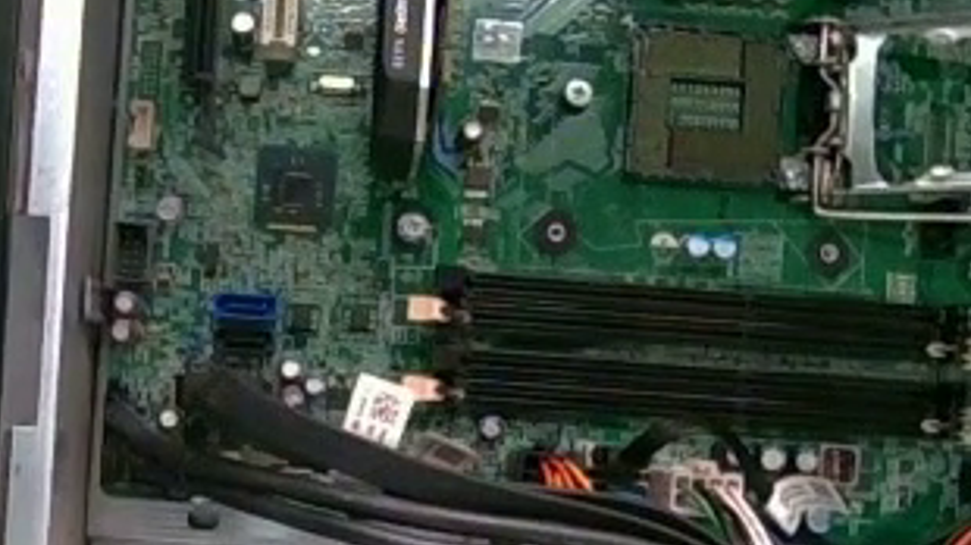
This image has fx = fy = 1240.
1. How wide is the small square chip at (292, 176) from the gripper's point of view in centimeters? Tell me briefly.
Approximately 2.1 centimeters.
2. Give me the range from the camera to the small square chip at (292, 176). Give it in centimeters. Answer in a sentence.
It's roughly 33.4 centimeters from the lens.
